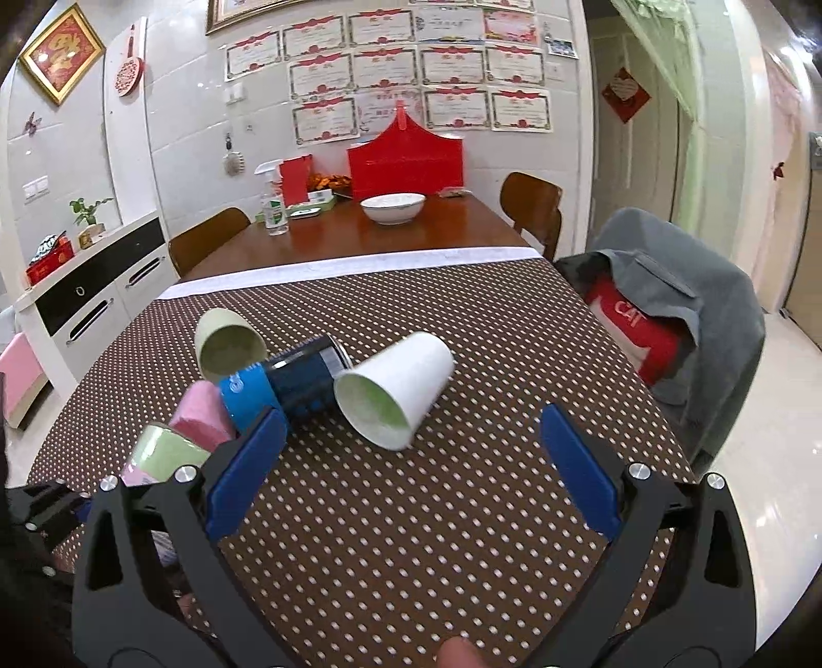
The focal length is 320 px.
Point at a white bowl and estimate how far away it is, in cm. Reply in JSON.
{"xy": [393, 207], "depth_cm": 73.4}
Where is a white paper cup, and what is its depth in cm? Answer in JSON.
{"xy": [393, 388], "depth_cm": 21.6}
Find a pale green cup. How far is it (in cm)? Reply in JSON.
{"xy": [226, 347], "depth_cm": 30.5}
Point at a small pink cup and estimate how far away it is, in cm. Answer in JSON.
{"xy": [203, 416], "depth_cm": 20.7}
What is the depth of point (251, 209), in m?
1.243
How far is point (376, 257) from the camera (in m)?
0.587
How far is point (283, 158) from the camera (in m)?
1.142
